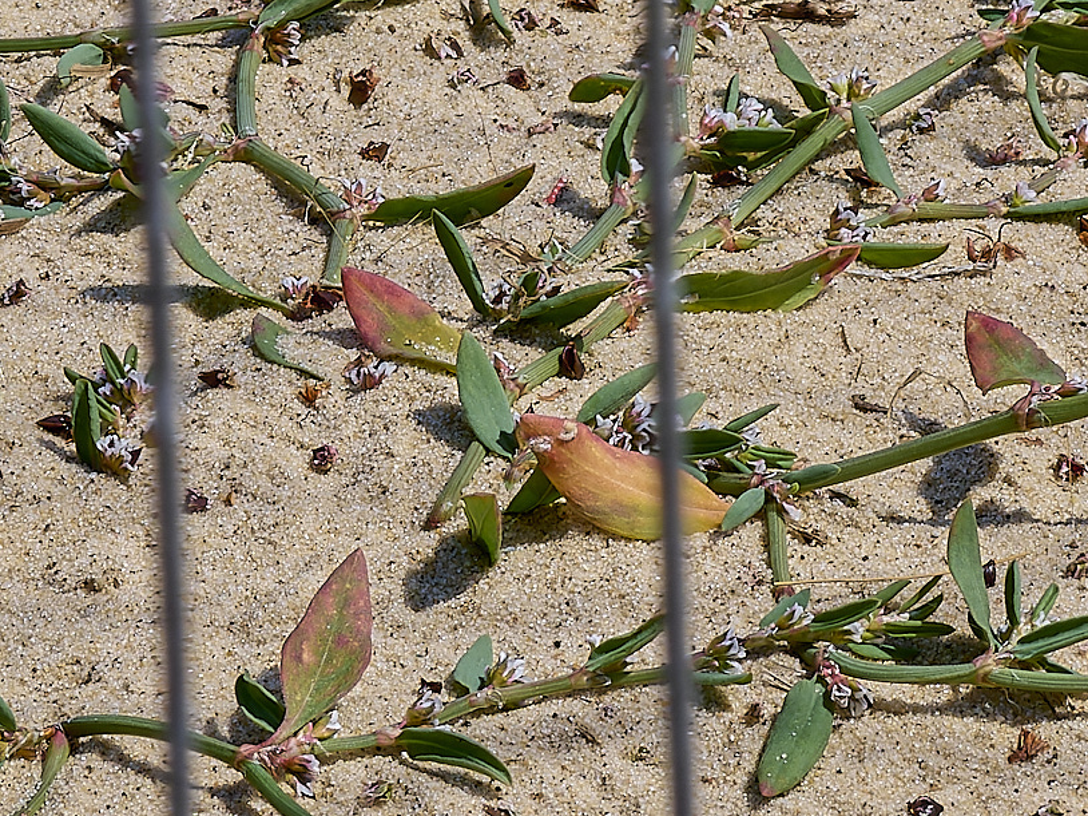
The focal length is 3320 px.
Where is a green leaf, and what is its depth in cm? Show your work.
Position in the image: (326, 646)
Opposite edges: (286, 739), (365, 555)
Size in pixels = √((365 - 286)² + (739 - 555)²) = 200 px
True size ≈ 2.1 cm
Depth = focal length × true size / size in pixels = 3320 × 2.1 / 200 = 34.9 cm
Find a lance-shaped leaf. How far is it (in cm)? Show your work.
Position in the image: (614, 482)
Opposite edges: (515, 431), (714, 527)
Size in pixels = √((714 - 515)² + (527 - 431)²) = 221 px
True size ≈ 2.4 cm
Depth = focal length × true size / size in pixels = 3320 × 2.4 / 221 = 36.1 cm
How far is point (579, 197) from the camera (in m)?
0.414
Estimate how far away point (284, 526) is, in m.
0.371
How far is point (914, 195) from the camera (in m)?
0.410
